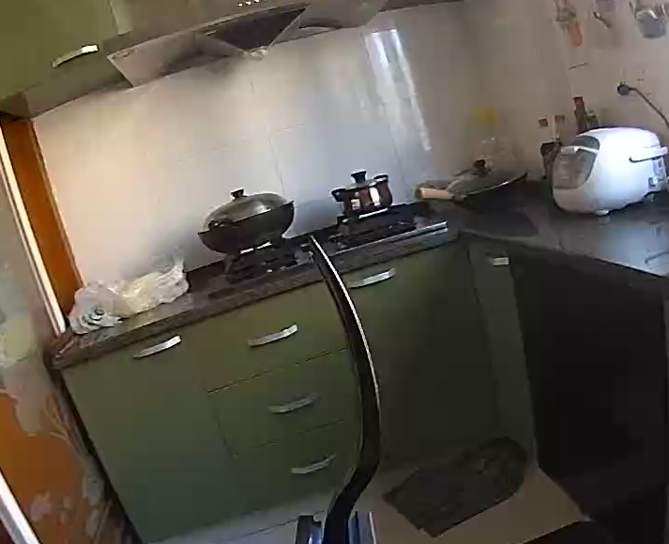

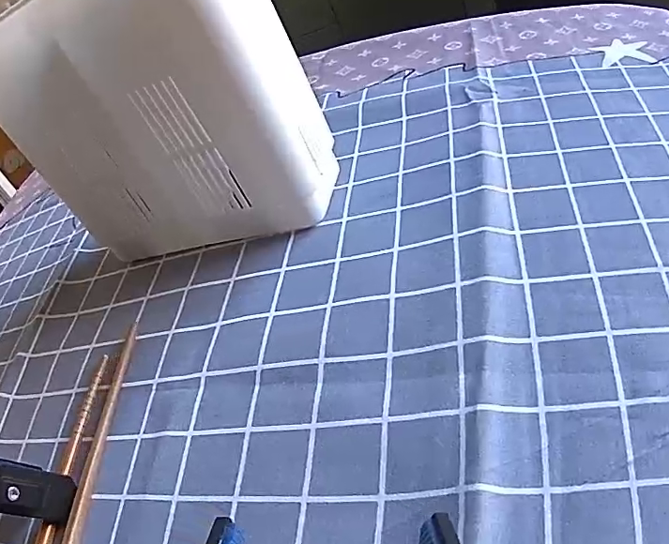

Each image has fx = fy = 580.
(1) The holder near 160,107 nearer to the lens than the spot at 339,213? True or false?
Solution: true
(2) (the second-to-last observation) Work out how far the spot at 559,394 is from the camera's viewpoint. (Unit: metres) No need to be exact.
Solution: 1.3
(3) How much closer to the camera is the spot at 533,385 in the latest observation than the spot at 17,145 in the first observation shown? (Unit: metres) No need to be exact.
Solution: 1.6
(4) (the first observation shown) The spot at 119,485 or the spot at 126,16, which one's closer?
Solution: spot at 119,485
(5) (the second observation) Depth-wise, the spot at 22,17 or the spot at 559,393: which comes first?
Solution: spot at 559,393
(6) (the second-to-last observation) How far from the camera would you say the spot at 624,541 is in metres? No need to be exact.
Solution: 1.1
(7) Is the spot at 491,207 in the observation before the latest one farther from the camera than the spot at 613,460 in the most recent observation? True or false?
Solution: true
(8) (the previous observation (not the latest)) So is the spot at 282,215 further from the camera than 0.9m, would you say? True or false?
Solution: true
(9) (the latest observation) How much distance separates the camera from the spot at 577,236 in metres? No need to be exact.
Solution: 0.2
